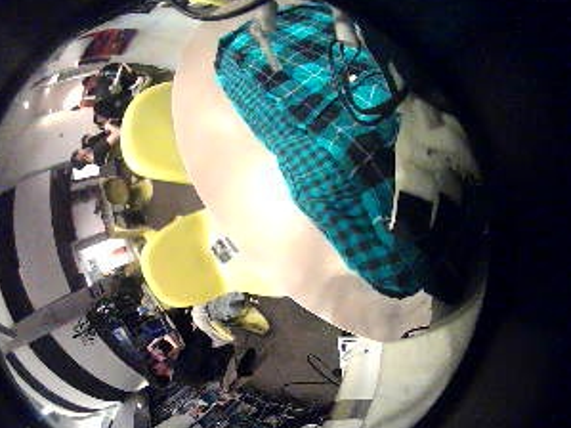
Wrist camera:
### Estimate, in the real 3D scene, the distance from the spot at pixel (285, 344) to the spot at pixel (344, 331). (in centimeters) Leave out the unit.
151.1

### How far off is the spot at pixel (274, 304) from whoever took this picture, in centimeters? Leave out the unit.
120.0

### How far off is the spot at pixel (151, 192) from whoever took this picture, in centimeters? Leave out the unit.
179.9

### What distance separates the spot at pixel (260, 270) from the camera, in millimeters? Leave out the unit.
222

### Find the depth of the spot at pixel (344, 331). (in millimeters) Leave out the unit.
250

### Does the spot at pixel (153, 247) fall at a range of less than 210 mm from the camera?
No.

